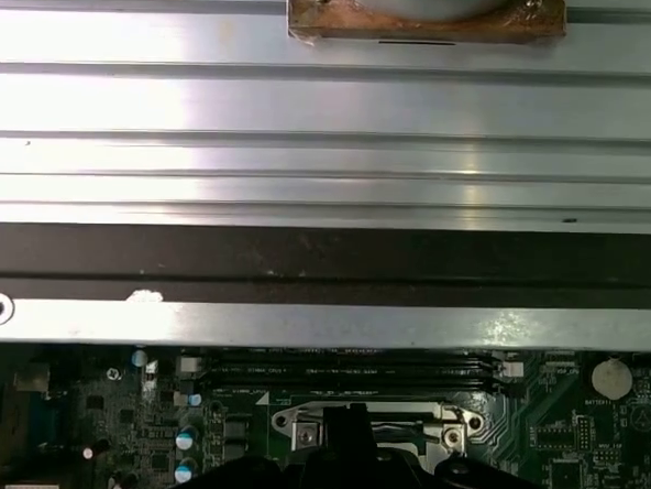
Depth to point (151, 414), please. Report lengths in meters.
0.207
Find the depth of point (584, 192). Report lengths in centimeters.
25.5
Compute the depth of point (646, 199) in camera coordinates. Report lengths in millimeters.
256
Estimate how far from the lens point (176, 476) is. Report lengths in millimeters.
198
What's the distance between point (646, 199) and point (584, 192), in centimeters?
3.7
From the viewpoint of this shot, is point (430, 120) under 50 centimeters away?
Yes.
